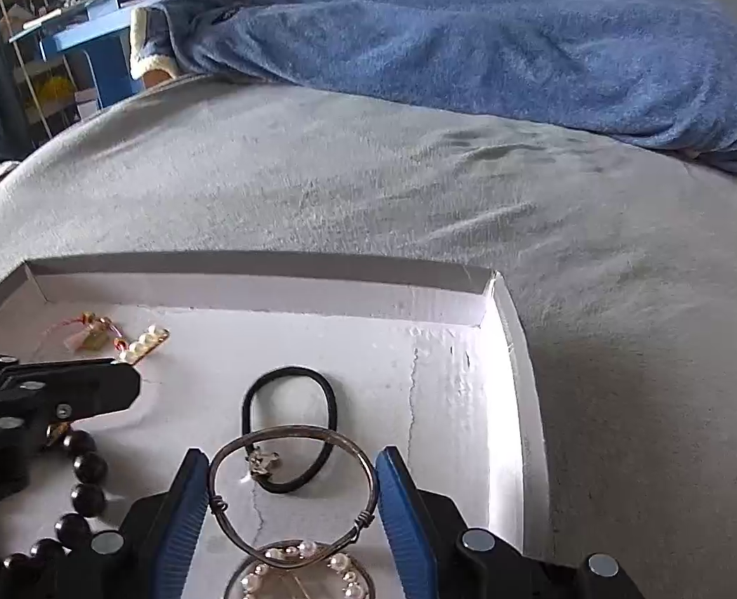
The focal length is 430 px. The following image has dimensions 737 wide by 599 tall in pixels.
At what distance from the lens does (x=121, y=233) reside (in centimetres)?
31.4

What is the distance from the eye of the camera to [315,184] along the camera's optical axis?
0.367m

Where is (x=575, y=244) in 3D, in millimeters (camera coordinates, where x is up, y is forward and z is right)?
(46, 304, 160)

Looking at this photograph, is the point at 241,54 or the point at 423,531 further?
the point at 241,54

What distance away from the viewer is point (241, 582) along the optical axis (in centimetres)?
11.4

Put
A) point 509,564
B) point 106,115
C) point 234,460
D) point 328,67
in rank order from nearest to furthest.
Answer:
point 509,564 < point 234,460 < point 106,115 < point 328,67

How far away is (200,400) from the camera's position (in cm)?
17.8

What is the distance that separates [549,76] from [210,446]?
0.752 m

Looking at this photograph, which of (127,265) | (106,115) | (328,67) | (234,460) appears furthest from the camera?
(328,67)

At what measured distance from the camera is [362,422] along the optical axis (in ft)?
0.560

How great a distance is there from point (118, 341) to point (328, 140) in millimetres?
341

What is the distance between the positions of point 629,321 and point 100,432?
29.8 centimetres

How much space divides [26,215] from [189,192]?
20.4cm

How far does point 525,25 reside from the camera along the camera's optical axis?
2.130ft

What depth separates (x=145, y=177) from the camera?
412 mm

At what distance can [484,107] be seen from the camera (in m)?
0.681

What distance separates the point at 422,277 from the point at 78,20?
1.650 meters

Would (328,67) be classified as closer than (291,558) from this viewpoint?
No

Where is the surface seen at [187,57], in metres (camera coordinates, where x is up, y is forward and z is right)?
(0.521, 0.747, -0.345)

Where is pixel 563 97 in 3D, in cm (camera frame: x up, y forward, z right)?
(34.8, 62.8, 34.5)

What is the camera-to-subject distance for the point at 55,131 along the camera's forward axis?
1.561 meters

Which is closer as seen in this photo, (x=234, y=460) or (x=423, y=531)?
(x=423, y=531)

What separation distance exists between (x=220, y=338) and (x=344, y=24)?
76.5 centimetres
